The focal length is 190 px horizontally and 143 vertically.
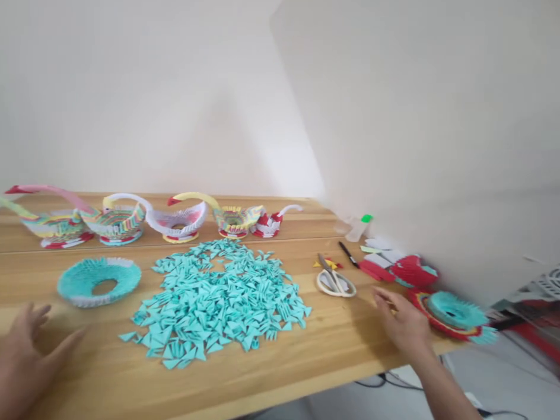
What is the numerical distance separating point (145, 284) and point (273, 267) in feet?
0.957

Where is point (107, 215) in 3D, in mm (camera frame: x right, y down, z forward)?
(-475, 21, 446)

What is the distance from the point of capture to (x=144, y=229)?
51.2 cm

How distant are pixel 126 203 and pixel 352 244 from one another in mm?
756

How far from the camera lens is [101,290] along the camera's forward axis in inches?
13.53

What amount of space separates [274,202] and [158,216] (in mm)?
419

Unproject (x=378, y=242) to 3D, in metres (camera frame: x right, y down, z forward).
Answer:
(0.325, 0.147, 0.688)

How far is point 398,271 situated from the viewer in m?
0.564

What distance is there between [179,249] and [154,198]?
1.441 ft

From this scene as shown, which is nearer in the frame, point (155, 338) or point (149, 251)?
point (155, 338)

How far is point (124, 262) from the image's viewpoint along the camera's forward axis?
34.6 centimetres

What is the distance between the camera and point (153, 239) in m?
0.486

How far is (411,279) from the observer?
1.751 feet

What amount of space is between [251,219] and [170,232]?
0.754 feet

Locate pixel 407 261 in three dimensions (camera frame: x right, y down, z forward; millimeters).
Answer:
(327, 178, 547)

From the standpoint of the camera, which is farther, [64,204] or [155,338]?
[64,204]

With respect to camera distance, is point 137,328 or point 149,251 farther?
point 149,251

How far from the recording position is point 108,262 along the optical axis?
33.3 centimetres

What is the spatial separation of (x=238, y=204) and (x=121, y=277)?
16.72 inches

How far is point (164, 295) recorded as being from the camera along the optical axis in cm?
34.2

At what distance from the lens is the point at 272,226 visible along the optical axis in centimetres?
59.3
